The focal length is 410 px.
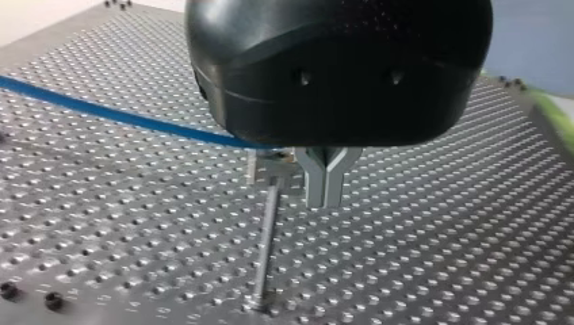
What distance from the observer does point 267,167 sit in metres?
0.22

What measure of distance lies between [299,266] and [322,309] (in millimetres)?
41

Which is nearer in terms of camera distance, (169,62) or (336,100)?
(336,100)

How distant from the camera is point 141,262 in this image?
0.30m

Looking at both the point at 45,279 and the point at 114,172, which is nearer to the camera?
the point at 45,279

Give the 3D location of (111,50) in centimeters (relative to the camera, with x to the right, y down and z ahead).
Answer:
(-26.4, -17.8, 61.1)

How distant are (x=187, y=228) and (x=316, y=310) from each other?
124 mm

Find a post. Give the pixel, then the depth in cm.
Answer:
[267, 244], 25.5 cm

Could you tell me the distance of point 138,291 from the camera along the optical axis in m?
0.28

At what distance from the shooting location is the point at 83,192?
0.35m

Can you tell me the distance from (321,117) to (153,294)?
239 millimetres

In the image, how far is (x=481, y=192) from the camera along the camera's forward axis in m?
0.45

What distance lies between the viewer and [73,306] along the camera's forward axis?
0.869 feet

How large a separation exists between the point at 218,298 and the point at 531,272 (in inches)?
10.51

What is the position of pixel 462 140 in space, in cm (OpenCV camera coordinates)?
(23.1, -4.2, 55.5)

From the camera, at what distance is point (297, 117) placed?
87 millimetres

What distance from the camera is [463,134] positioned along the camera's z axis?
570 mm

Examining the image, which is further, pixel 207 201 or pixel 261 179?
pixel 207 201
